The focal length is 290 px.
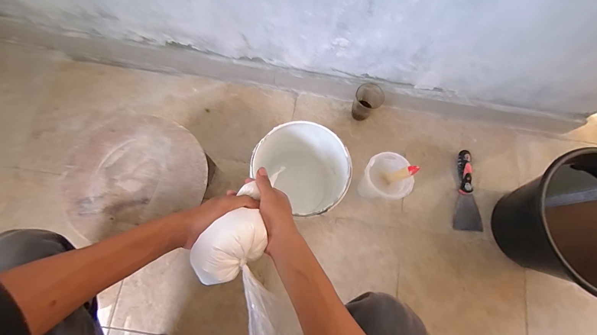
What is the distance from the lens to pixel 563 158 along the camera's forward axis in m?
0.538

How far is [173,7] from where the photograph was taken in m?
0.557

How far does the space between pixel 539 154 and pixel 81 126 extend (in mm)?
1163

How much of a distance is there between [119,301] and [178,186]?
11.98 inches

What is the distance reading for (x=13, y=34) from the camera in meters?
0.673

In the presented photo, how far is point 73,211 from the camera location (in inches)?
19.21

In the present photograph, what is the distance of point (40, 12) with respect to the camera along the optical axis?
0.617 metres

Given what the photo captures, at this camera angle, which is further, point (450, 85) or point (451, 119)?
point (451, 119)

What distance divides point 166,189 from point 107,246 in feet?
0.607

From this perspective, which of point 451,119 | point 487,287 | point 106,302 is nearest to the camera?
point 106,302

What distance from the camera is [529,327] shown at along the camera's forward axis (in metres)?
0.637

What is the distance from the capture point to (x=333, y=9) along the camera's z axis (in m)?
0.512

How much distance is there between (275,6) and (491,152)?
693 mm

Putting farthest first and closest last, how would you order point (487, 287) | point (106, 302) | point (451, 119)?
point (451, 119) → point (487, 287) → point (106, 302)

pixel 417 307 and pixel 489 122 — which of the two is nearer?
pixel 417 307

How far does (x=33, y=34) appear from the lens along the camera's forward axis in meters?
0.669

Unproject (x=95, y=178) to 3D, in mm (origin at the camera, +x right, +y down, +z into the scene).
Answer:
(-352, 19, 503)

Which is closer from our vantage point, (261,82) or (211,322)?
(211,322)

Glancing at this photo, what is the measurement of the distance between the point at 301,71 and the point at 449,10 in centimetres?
32.6

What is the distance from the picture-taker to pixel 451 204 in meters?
0.693

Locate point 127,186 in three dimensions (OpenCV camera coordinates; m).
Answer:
(-0.300, 0.032, 0.507)

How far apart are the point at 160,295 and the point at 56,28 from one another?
63.6cm

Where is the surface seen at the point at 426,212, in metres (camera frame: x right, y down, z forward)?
(0.304, 0.108, 0.690)
